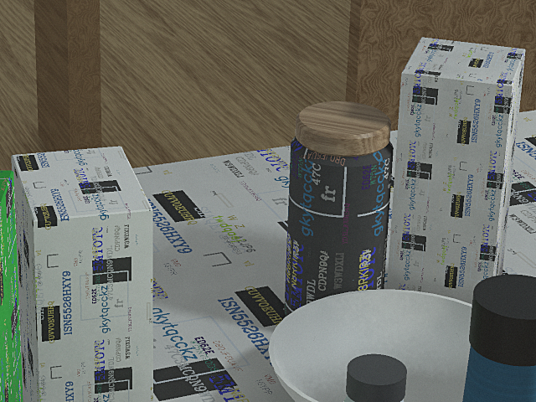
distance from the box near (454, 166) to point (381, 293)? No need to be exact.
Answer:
Around 10 cm
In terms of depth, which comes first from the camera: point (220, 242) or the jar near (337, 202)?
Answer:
The jar near (337, 202)
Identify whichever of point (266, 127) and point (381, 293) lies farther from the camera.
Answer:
Point (266, 127)
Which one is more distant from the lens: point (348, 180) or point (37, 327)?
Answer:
Point (348, 180)
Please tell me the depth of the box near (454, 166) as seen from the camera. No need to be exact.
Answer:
Around 103 cm
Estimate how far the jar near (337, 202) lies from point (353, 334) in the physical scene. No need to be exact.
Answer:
Around 9 cm
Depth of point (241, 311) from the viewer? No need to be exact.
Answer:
Around 112 cm
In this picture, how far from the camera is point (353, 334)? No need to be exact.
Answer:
Around 105 cm
